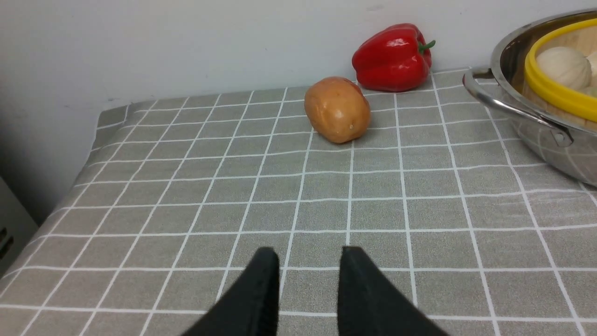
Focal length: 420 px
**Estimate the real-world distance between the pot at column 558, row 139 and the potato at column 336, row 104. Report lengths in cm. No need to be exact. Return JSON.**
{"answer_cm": 19}

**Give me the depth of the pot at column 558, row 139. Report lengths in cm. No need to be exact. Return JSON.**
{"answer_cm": 31}

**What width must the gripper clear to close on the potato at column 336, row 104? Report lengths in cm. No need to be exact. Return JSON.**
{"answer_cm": 6}

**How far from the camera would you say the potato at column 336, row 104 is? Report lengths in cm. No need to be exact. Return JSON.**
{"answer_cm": 41}

